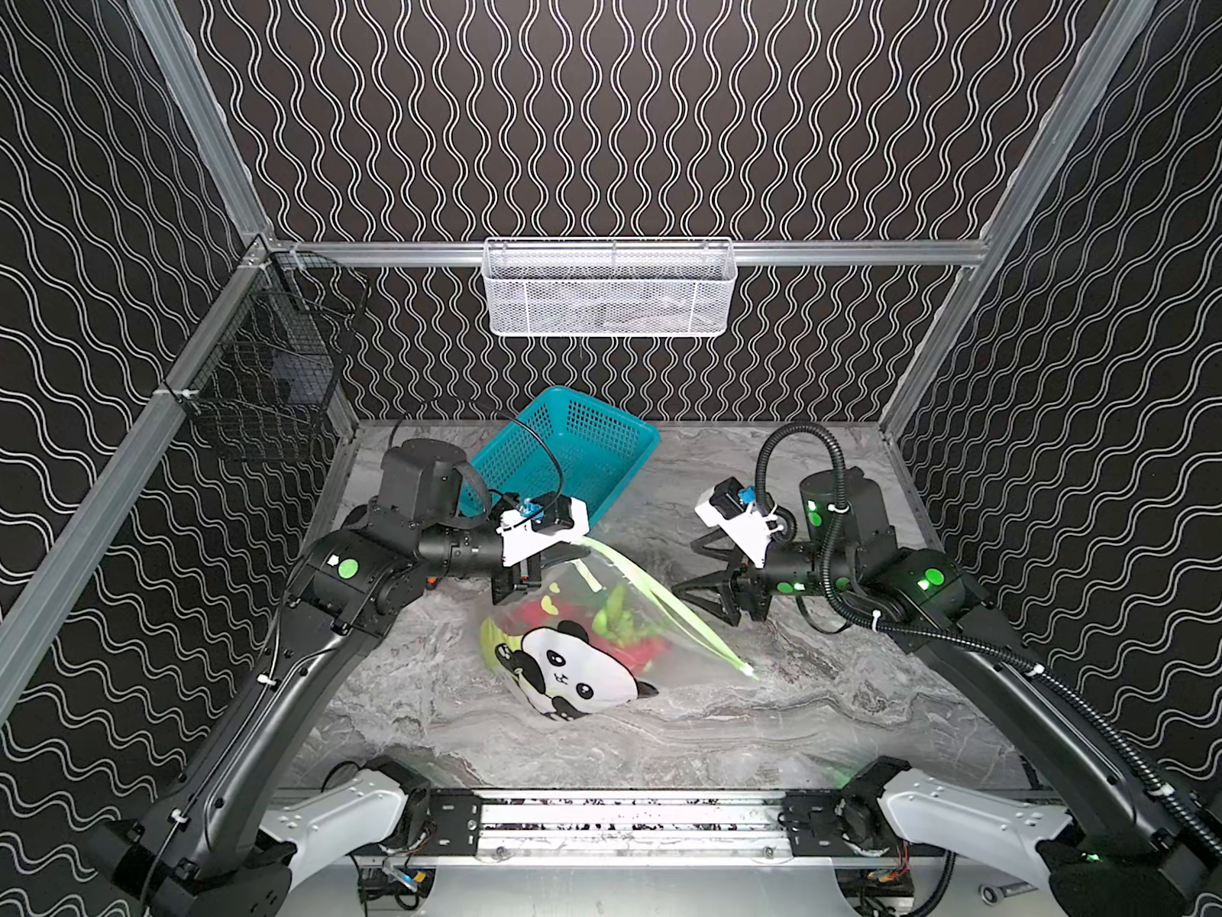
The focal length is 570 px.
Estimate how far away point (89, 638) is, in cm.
63.5
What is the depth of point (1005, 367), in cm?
91.8
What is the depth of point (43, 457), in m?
0.567
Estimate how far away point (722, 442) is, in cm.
120.9
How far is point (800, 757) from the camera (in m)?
0.821
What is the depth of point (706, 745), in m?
0.832
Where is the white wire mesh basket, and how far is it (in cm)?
(610, 287), 104.3 cm
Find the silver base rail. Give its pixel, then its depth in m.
(465, 828), 0.755 m
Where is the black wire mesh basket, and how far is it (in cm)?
(259, 386), 95.5 cm
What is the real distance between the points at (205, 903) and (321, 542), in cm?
24.2
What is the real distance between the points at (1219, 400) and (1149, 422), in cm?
65.6
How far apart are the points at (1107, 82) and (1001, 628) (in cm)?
78.8
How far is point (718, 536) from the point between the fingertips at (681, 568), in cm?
5.7
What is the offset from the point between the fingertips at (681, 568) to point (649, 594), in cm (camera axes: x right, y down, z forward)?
-4.3, 2.1, -5.2
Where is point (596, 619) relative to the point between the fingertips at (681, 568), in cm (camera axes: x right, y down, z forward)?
-10.1, 5.7, -1.6
